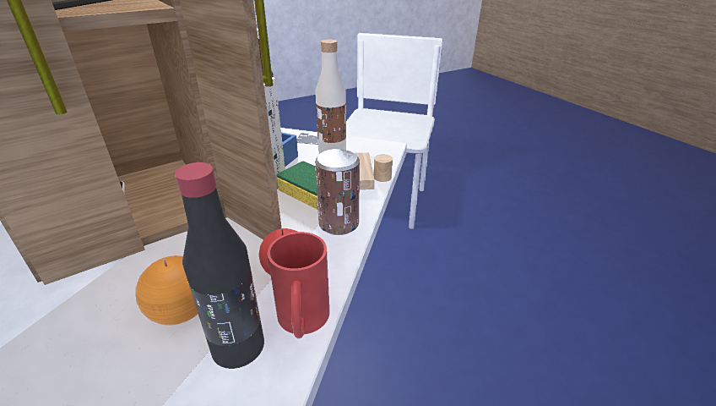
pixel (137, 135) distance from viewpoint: 74.1 cm
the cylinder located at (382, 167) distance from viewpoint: 75.6 cm
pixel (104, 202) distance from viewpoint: 53.4 cm
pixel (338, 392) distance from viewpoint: 133.8 cm
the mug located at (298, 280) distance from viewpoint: 42.9 cm
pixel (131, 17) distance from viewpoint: 47.0 cm
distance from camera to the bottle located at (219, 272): 36.5 cm
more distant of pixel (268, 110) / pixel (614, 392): pixel (614, 392)
